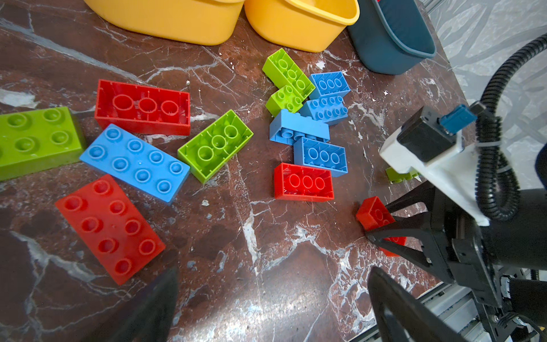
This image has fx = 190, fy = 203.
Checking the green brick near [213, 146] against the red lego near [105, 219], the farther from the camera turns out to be the green brick.
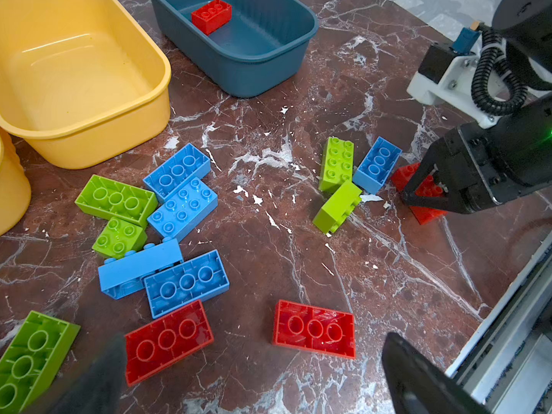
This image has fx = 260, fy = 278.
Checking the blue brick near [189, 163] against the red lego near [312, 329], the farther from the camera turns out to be the blue brick.
